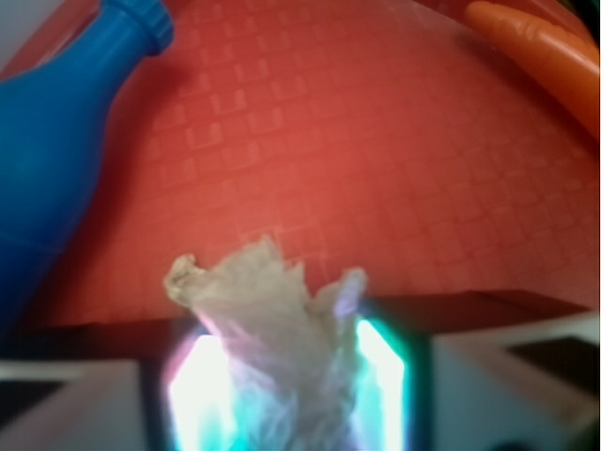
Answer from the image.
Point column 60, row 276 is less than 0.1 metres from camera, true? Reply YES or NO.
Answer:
YES
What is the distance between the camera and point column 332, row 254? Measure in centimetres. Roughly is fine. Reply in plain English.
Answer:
The range from the camera to point column 332, row 254 is 7 centimetres.
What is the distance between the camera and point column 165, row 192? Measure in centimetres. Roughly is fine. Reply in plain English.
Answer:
In this image, the depth of point column 165, row 192 is roughly 8 centimetres.
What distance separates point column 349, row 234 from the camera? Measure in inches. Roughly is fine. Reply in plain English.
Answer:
Point column 349, row 234 has a depth from the camera of 3 inches.
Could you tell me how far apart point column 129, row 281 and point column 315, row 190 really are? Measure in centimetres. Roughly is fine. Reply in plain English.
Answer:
The direct distance between point column 129, row 281 and point column 315, row 190 works out to 5 centimetres.
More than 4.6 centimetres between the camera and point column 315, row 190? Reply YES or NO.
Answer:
YES
